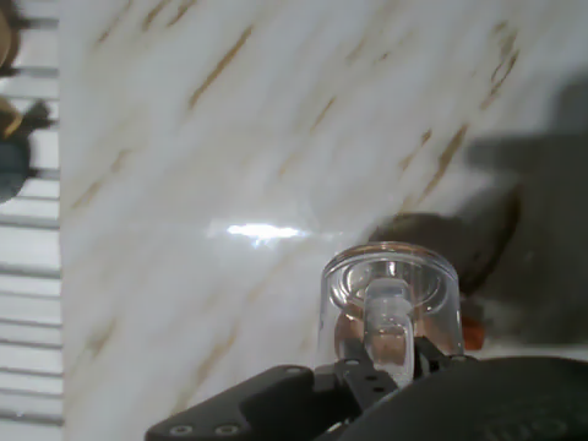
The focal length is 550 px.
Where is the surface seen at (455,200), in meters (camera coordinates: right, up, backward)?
(0.133, 0.017, -0.458)

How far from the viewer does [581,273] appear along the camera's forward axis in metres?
0.45

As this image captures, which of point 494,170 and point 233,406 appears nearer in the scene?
point 233,406

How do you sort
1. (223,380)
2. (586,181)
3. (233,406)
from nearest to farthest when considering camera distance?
(233,406) < (586,181) < (223,380)

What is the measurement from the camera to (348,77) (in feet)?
1.52

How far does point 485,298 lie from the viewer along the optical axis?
45.8 cm

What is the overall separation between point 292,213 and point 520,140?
0.20 m

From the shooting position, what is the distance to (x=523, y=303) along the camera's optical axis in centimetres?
45.5

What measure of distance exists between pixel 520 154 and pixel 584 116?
0.06m

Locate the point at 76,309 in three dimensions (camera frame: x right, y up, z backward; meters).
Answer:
(-0.194, -0.079, -0.494)

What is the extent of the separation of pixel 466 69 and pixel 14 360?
0.47 m

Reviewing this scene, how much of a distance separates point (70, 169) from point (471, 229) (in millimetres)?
348

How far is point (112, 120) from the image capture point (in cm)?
48.3

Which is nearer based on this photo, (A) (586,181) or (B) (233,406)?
(B) (233,406)

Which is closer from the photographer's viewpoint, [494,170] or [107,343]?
[494,170]

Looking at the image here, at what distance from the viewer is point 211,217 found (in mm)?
478

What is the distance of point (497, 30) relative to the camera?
45.1 cm

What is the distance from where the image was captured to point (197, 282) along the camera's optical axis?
1.579 ft

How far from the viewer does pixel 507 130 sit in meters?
0.45

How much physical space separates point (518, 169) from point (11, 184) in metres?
0.43

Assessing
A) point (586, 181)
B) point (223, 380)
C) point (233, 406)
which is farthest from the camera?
point (223, 380)

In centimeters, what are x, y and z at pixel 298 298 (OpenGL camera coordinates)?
(0.4, -6.7, -47.3)

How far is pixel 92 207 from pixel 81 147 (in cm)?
5.3
